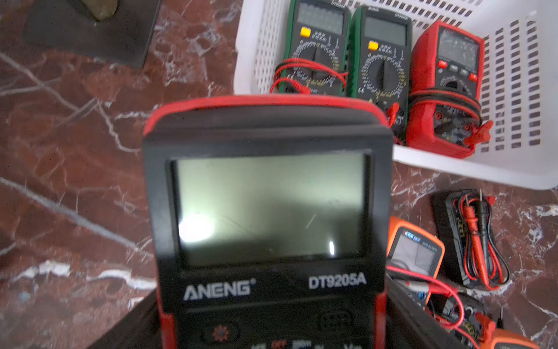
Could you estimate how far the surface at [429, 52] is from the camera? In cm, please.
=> 26.1 centimeters.
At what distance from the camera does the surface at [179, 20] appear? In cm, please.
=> 27.3 centimeters.
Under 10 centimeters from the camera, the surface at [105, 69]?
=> No.
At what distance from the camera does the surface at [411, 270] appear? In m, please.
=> 0.225 meters.
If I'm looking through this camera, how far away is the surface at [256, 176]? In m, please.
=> 0.058 meters.
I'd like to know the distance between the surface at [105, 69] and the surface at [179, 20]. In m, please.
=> 0.115 meters.
